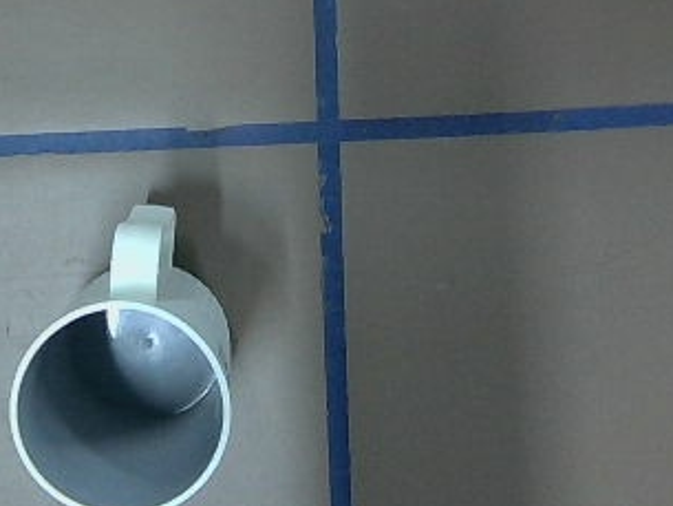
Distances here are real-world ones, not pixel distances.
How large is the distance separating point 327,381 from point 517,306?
0.305 feet

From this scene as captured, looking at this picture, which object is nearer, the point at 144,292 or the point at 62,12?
the point at 144,292

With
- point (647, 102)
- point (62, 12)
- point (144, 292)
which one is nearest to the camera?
point (144, 292)

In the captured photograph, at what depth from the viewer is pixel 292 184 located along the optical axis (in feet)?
1.523

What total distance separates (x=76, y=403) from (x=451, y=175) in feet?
0.638

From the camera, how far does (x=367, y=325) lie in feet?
1.573

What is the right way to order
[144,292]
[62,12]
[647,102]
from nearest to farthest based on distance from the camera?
[144,292], [62,12], [647,102]

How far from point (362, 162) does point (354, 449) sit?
134 mm

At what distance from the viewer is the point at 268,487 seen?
0.491 meters

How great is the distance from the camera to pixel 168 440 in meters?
0.446

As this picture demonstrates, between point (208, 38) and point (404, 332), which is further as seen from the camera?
point (404, 332)

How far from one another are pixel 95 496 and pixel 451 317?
0.180 m

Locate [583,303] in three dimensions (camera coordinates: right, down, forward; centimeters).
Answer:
(11.1, 2.2, 48.5)

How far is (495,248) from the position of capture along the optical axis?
18.79 inches

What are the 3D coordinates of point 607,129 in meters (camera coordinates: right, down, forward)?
(0.120, -0.056, 0.471)

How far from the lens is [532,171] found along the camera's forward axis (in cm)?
47.2

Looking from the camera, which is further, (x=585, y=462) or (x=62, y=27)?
(x=585, y=462)

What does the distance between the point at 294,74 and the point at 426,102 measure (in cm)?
6.1

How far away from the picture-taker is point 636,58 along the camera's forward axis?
0.466 m

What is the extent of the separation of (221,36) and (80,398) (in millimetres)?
172

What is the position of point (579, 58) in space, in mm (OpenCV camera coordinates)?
(107, -86, 464)

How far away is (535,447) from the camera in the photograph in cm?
49.6

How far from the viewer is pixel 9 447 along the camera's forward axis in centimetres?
47.7
